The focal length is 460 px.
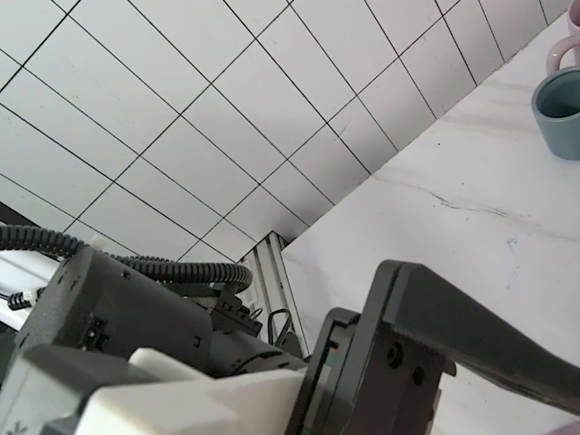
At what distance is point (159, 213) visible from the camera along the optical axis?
2.341ft

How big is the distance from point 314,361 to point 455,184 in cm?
50.8

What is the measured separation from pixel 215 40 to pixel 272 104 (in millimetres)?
114

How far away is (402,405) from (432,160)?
0.556m

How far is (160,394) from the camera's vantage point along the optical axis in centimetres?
9.7

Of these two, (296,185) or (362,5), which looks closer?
(362,5)

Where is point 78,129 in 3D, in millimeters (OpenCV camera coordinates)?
(-266, -104, 615)

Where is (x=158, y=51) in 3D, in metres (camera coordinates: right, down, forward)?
(-0.159, -0.190, 0.585)

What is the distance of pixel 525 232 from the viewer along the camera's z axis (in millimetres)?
510

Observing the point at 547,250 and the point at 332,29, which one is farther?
the point at 332,29

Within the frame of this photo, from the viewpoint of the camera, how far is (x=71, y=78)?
1.896 ft

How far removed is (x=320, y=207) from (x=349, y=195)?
75 millimetres

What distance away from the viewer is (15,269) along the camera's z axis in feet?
1.185

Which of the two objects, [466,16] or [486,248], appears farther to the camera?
[466,16]

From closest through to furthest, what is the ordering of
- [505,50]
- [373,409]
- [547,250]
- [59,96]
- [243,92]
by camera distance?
[373,409] → [547,250] → [59,96] → [243,92] → [505,50]

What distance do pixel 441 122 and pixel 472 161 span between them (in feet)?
0.318

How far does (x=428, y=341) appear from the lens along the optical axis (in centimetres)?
13.6

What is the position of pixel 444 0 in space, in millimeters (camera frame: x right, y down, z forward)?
(222, -288, 641)

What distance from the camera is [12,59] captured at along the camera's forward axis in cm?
55.0

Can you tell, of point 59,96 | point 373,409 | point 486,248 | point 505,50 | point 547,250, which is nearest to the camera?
point 373,409

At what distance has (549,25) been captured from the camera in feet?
2.317

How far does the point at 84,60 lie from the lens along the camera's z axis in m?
0.570

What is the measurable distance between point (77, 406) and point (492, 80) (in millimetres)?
703
